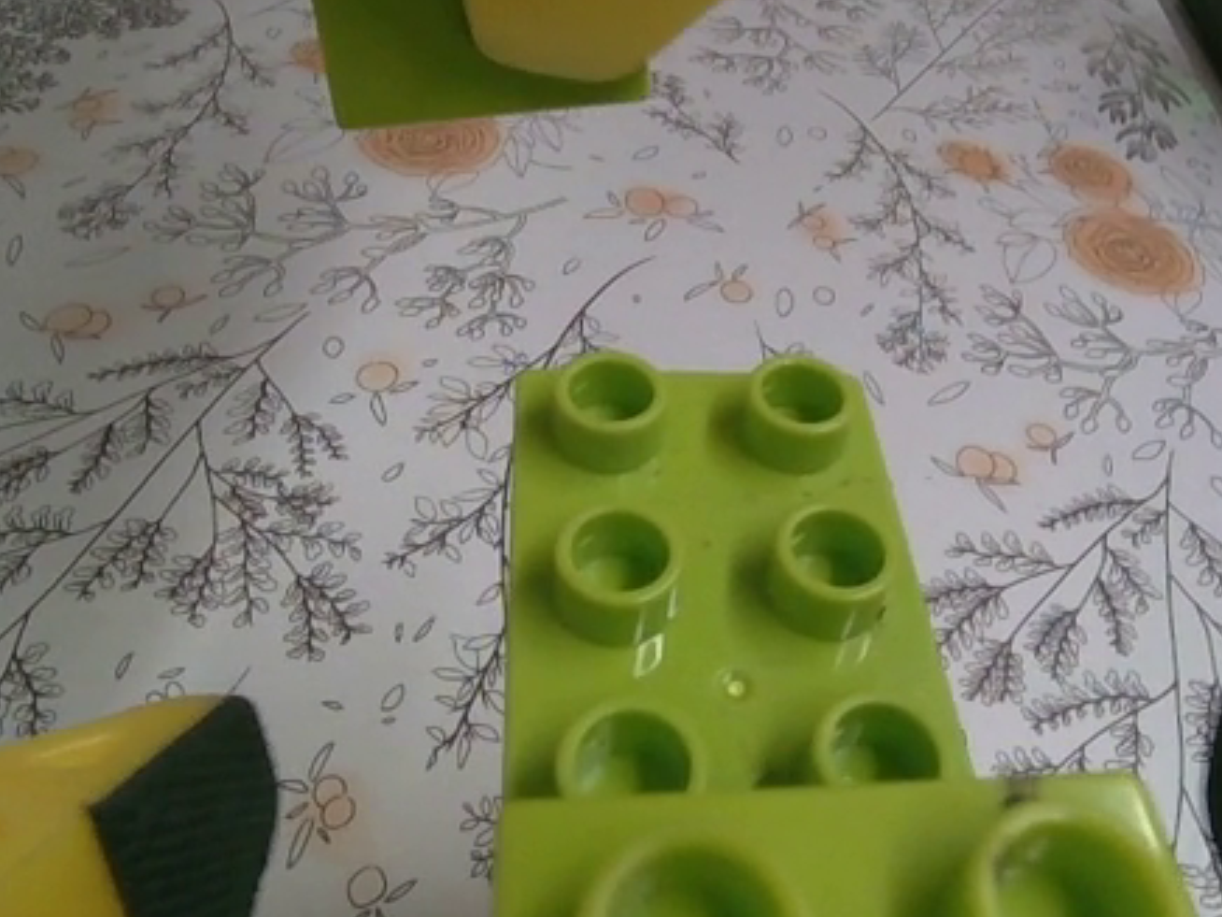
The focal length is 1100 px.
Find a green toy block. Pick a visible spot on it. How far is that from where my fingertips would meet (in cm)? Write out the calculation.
Where the fingertips would meet: pixel (736, 743), depth: about 9.4 cm
Green toy block: pixel (965, 895), depth: about 5.5 cm
Forward = object depth - fingertip depth = 5.5 - 9.4 = -3.9 cm
Right of the fingertips: about 1.1 cm
Down from the fingertips: about -0.6 cm
Straight-line distance = sqrt(forward^2 + right^2 + down^2) = sqrt((-3.9)^2 + 1.1^2 + (-0.6)^2) = 4.1 cm
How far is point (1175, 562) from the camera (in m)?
0.229
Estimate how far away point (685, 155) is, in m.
0.320
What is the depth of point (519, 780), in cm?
6.9
